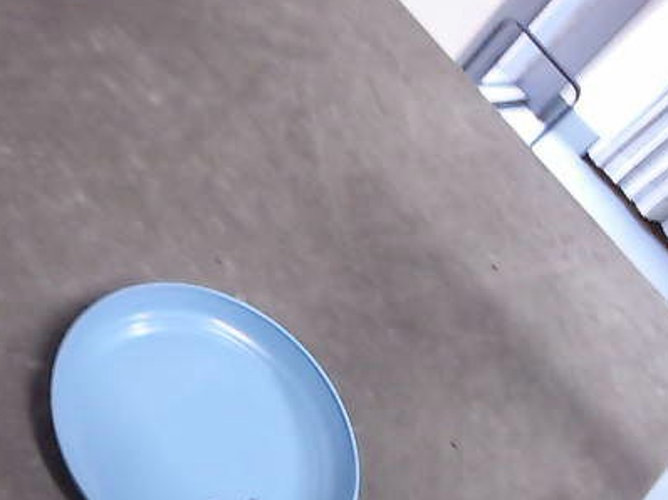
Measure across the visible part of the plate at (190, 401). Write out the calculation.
Actual size ≈ 19.7 cm
Edge pixels: (52, 378), (357, 486)
Apparent size = √((357 − 52)² + (486 − 378)²) = 324 px
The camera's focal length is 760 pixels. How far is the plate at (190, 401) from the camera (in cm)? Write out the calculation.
Depth = focal length × actual size / apparent size = 760 × 19.7 / 324 = 46.2 cm
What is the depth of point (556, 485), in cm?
61.2
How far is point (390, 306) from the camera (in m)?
0.642
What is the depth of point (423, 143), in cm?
84.9
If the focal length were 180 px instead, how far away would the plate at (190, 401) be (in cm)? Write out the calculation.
Depth = focal length × actual size / apparent size = 180 × 19.7 / 324 = 10.9 cm
